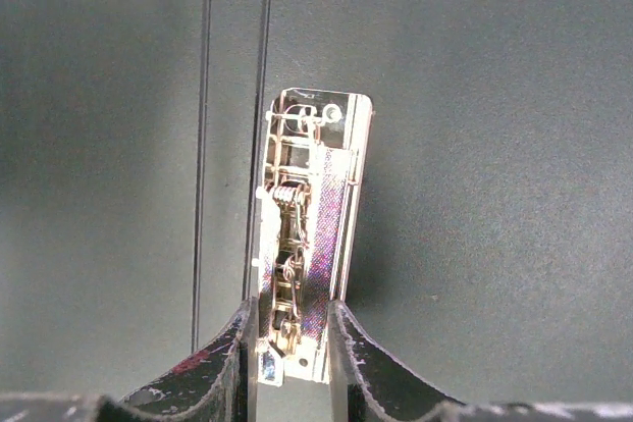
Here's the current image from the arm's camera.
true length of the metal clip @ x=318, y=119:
9.8 cm.
